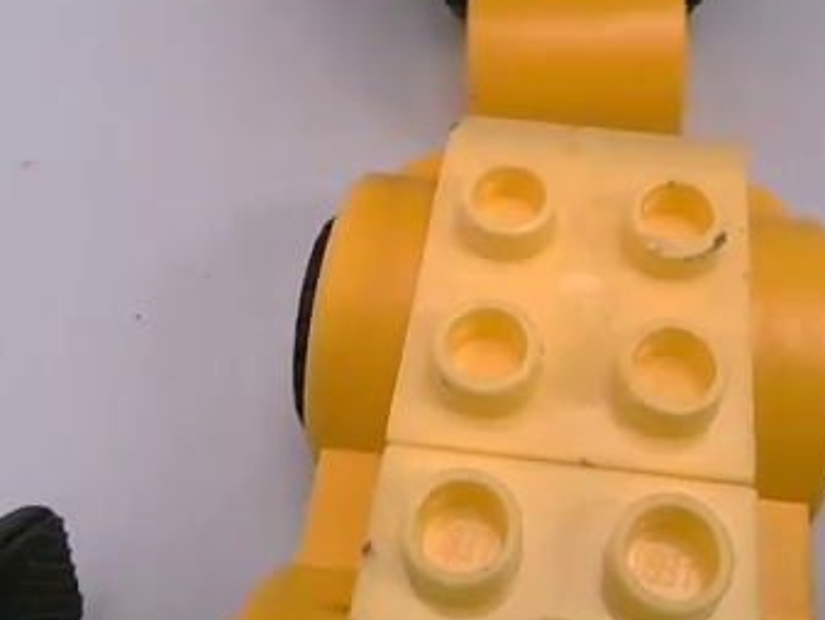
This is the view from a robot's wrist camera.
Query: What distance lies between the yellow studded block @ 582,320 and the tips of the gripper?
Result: 2.6 cm
